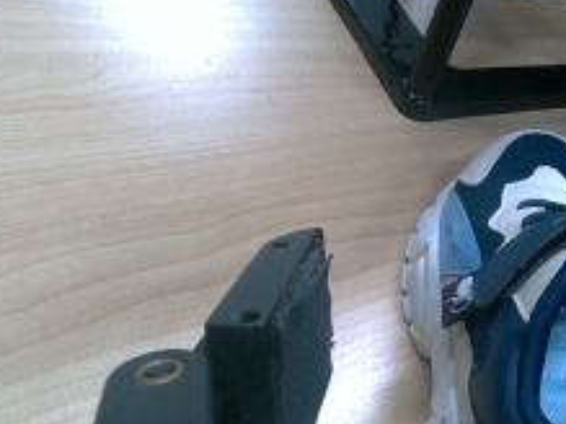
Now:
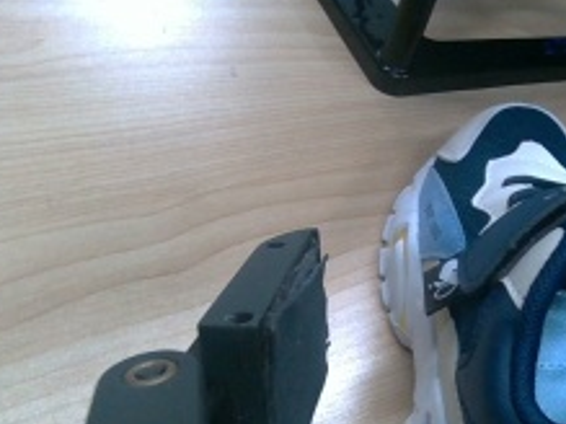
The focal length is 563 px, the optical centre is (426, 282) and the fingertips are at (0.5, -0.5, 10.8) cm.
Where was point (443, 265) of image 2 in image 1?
[460, 281]
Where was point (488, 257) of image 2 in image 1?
[500, 275]
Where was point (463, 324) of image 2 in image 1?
[477, 336]
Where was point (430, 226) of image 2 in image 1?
[449, 245]
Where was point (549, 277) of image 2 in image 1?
[554, 294]
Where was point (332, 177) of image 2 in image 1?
[360, 197]
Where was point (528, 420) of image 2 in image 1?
[532, 423]
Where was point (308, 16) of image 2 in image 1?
[340, 47]
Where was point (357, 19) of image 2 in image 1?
[385, 49]
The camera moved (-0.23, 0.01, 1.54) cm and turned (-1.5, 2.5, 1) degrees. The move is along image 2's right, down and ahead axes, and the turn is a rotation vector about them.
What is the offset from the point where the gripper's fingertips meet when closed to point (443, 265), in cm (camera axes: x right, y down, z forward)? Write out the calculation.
In image 1: (460, 281)
Lens distortion: small
Without the rotation = (460, 281) rotated by (1.5, -2.5, -1) degrees = (435, 266)
Parallax in x = 435 - 443 = -8 px, too small to triangulate
Depth by eye ≈ 18.8 cm
Right of the camera = (x - centre x) × depth / focal length = (443 - 426) × 18.8 / 563 = 0.6 cm
Down from the camera = (y - centre y) × depth / focal length = (265 - 282) × 18.8 / 563 = -0.6 cm
Offset = (right, down, depth) - fingertips = (0.6, -0.6, 18.8) - (0.5, -0.5, 10.8) = (0.1, -0.1, 8.0) cm
If I closed now, would that point be between the fingertips? no
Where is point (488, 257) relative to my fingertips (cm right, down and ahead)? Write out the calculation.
In image 1: (500, 275)
Lens distortion: small
Without the rotation = (500, 275) rotated by (1.5, -2.5, -1) degrees = (475, 259)
Parallax in x = 475 - 488 = -13 px
Pixels from centre = 475 - 426 = 49 px
Depth = (focal length × move right - pixels from centre × move ahead) / parallax = (563 × (-0.23) - 49 × 1.54) / (-13) = (-129.49 - 75.46) / (-13) = -204.95 / (-13) = 15.8 cm
Right of the camera = (x - centre x) × depth / focal length = (488 - 426) × 15.8 / 563 = 1.7 cm
Down from the camera = (y - centre y) × depth / focal length = (257 - 282) × 15.8 / 563 = -0.7 cm
Offset = (right, down, depth) - fingertips = (1.7, -0.7, 15.8) - (0.5, -0.5, 10.8) = (1.2, -0.2, 5.0) cm
If I closed now, would that point be between the fingertips? no
